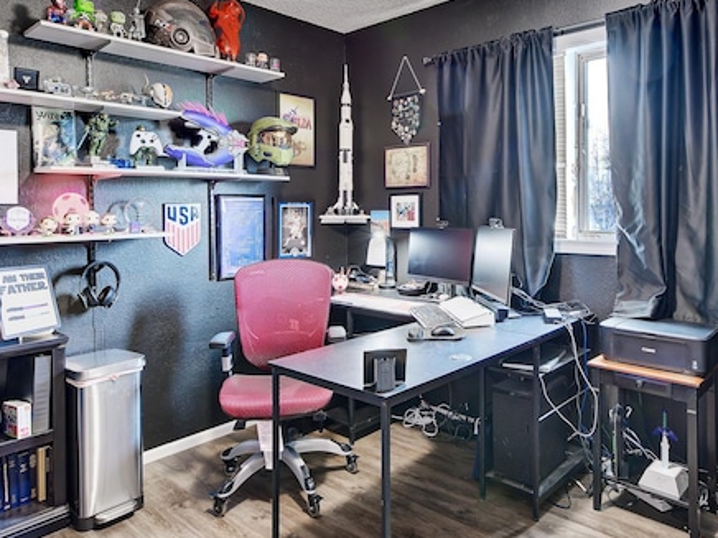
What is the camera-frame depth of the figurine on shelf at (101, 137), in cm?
275.4
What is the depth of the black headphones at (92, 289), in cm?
276.2
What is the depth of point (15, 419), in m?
2.316
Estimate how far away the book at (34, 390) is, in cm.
236.5
